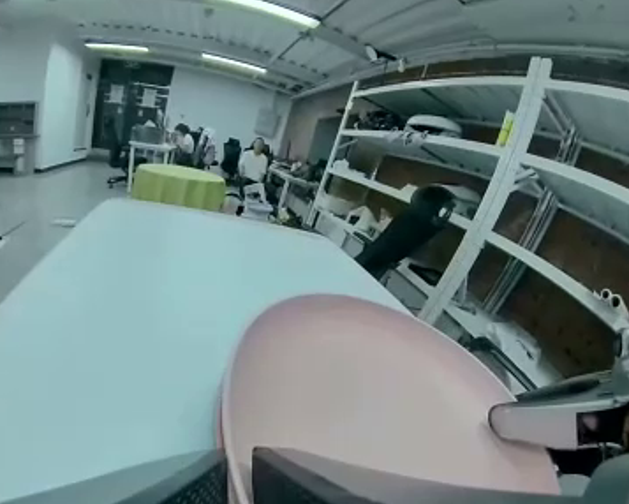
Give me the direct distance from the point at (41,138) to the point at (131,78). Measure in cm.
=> about 256.5 cm
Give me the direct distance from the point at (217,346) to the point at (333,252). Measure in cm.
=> about 48.7 cm
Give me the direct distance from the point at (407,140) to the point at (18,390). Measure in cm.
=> about 225.4 cm
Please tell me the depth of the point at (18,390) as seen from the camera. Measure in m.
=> about 0.096 m
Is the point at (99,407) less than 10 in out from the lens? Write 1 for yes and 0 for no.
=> 1
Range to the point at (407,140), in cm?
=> about 196.1 cm
